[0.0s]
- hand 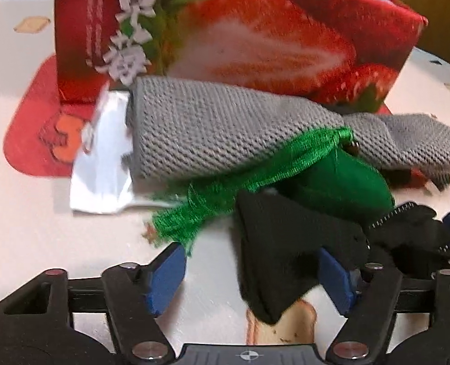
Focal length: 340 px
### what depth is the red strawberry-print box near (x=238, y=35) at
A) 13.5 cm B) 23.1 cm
B

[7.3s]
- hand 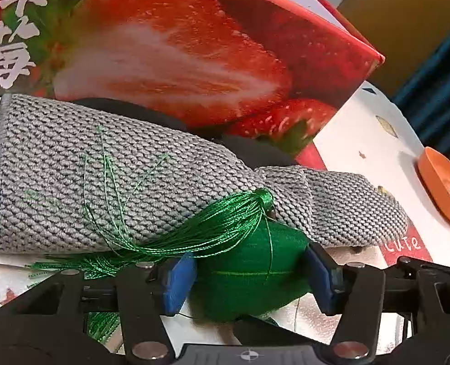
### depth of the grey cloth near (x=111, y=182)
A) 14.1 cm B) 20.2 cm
A

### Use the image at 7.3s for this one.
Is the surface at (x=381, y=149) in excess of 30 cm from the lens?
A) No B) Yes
B

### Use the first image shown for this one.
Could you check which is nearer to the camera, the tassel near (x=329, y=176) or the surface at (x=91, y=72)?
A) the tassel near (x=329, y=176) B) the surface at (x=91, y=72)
A

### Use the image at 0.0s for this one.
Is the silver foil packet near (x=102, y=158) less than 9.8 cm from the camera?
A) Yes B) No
B

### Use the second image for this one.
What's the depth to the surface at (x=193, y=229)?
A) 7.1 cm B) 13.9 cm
B

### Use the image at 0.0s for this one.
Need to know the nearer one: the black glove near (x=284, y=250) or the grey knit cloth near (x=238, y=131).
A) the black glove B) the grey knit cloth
A

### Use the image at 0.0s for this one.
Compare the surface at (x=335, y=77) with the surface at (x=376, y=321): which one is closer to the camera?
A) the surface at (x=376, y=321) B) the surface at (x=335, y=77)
A

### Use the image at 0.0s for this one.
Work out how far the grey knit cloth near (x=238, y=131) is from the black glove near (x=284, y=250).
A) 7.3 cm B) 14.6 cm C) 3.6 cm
A

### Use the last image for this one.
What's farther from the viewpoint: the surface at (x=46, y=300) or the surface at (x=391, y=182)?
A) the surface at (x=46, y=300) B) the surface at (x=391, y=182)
B

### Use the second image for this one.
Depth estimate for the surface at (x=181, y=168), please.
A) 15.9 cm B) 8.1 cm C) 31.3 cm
A

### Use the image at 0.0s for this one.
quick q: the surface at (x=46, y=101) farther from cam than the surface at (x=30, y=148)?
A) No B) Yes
B

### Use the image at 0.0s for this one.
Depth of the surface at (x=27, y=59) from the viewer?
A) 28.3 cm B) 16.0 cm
A

